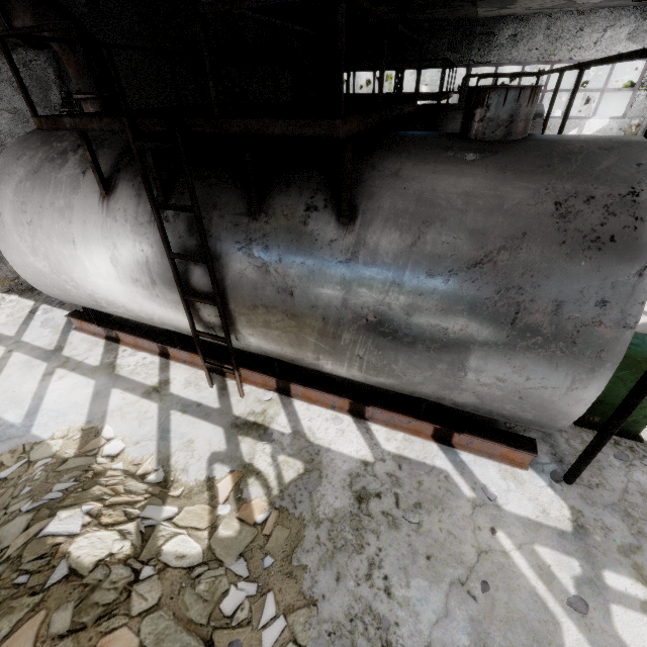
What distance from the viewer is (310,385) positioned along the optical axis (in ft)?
16.9

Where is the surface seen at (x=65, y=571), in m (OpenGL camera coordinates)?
(-2.28, -2.19, -2.86)

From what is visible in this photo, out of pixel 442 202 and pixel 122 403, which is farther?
pixel 122 403

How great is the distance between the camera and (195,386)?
5688 millimetres

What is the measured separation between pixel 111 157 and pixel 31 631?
5.31 metres

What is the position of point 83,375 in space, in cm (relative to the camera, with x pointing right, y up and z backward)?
(-443, -96, -596)

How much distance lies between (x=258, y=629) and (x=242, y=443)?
211 centimetres

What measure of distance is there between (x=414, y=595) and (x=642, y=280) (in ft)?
11.8

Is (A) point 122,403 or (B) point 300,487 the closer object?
(B) point 300,487

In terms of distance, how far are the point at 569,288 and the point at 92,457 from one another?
19.9ft

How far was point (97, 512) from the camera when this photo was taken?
348 centimetres

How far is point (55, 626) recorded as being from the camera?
2.56 m

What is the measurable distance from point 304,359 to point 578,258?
3170 mm

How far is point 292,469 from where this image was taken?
14.5 ft

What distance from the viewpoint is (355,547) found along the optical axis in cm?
365

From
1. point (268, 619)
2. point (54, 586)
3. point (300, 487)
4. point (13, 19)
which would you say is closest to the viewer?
point (54, 586)

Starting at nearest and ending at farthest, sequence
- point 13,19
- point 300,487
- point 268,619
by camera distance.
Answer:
point 268,619
point 300,487
point 13,19

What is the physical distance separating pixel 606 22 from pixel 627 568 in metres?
22.7

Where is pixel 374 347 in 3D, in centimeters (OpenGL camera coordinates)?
(58, -27, -370)

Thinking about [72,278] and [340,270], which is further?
[72,278]

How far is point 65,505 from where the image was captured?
11.6 feet

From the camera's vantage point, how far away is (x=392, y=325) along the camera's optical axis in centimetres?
345

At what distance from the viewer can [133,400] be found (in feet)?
17.9
